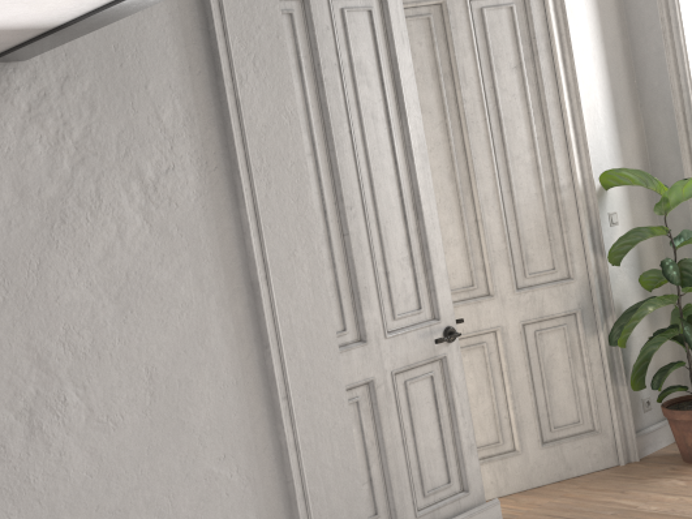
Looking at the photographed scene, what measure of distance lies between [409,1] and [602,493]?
9.00 feet

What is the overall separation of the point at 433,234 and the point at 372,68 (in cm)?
86

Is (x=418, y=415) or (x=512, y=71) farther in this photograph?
(x=512, y=71)

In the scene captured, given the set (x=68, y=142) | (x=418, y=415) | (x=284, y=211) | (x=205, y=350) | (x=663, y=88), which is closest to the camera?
(x=68, y=142)

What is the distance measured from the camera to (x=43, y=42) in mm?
3912

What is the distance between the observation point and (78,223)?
4370mm

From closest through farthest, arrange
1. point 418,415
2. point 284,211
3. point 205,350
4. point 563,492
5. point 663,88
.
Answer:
point 205,350, point 284,211, point 418,415, point 563,492, point 663,88

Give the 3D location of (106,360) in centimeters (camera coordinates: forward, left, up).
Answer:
(441, 92, -38)

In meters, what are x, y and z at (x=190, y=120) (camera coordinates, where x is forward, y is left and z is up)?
(4.73, 0.64, 0.57)

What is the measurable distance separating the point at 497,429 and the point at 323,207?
5.89 feet

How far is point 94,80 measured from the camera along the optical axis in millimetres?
4447

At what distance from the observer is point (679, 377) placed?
6.88 meters

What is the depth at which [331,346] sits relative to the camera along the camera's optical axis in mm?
5145

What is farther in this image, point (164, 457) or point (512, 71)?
point (512, 71)

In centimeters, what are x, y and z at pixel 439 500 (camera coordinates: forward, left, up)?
(558, -45, -115)

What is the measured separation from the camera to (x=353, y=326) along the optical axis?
5292 millimetres

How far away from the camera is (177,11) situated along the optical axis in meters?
4.72

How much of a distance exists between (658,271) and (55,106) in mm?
3559

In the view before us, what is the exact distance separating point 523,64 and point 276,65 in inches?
70.1

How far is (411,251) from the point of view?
555 centimetres

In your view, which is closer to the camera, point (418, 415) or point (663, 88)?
point (418, 415)

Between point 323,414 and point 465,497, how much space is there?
1012mm

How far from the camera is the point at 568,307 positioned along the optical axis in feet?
20.9
